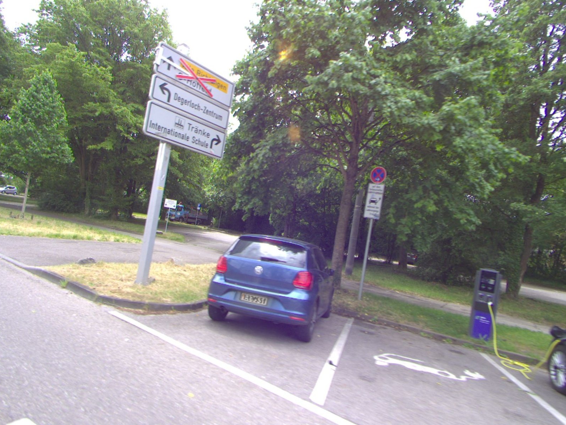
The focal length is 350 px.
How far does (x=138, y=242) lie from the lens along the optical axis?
609 inches

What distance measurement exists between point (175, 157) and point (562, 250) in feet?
113

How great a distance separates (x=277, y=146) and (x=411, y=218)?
3516 mm

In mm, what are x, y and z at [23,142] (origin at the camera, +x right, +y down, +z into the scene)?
(-11319, -2916, 15423)

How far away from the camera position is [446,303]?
11.8 meters

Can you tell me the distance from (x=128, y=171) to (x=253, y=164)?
19.3 metres

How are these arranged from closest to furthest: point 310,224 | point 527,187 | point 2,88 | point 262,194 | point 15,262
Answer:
point 15,262 → point 262,194 → point 527,187 → point 310,224 → point 2,88

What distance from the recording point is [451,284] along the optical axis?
612 inches

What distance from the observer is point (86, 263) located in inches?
299

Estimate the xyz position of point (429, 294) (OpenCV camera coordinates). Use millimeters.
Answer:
(5440, 2926, 12882)

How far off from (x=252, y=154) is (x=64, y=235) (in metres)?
7.85

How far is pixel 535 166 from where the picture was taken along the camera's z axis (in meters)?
11.8

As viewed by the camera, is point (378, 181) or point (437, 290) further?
point (437, 290)

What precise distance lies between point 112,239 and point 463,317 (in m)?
13.1

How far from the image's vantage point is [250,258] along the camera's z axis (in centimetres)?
505

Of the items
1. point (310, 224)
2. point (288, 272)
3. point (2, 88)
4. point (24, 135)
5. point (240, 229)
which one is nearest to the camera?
point (288, 272)

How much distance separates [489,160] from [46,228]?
1580 cm

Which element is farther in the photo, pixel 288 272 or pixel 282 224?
pixel 282 224

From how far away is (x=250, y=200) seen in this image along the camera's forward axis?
29.4 feet

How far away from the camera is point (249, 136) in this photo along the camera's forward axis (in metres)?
9.63

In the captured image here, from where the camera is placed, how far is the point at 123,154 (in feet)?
77.8

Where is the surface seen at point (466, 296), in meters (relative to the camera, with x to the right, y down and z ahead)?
(7.02, 3.11, 13.25)

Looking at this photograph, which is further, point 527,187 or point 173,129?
point 527,187
